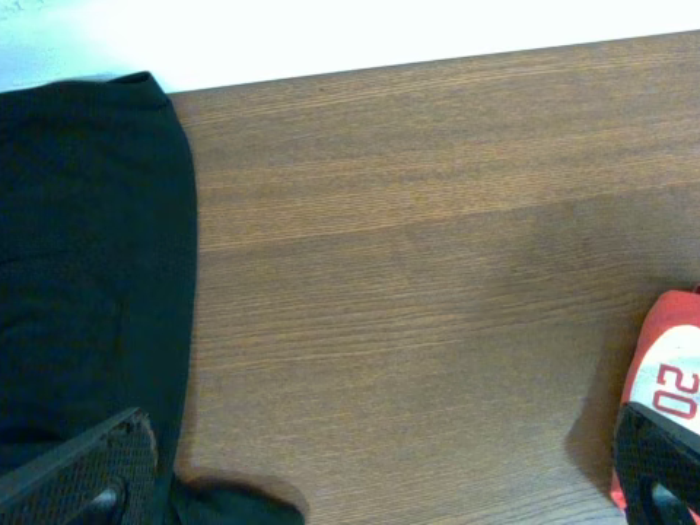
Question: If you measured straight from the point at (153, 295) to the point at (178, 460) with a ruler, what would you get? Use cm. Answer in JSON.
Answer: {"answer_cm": 13.4}

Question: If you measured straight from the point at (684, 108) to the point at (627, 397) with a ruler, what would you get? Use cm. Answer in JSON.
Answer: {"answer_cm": 27.6}

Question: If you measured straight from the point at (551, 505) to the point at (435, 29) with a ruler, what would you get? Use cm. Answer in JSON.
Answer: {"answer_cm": 40.2}

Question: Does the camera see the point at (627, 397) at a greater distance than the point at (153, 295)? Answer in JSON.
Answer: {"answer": false}

